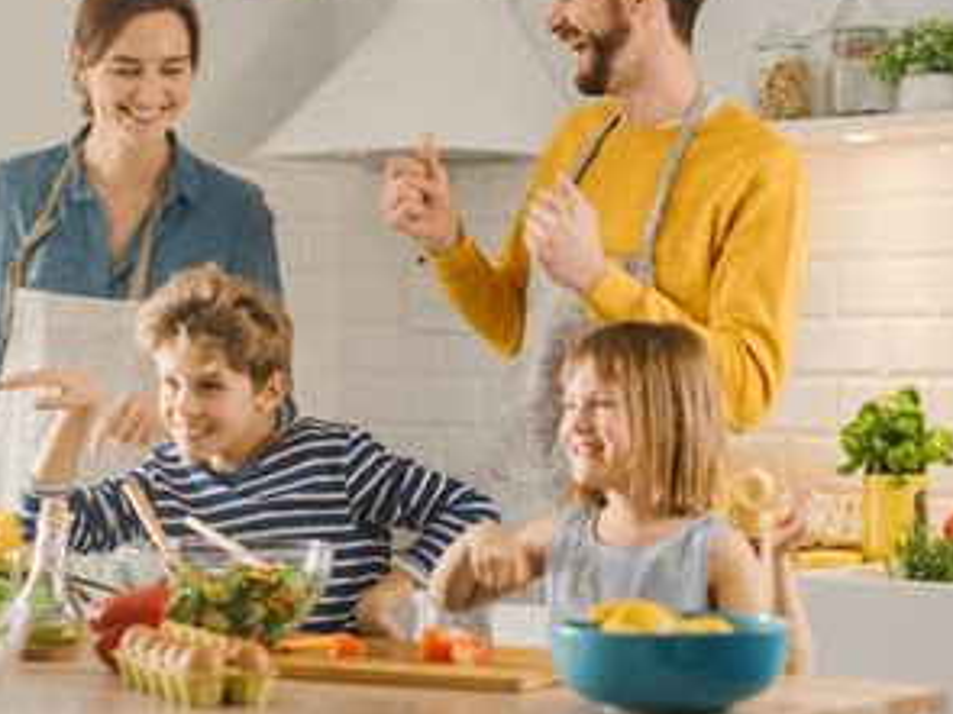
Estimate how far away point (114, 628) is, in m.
3.076
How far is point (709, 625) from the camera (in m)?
2.705
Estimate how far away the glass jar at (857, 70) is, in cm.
526.2
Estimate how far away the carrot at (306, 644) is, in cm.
314.8
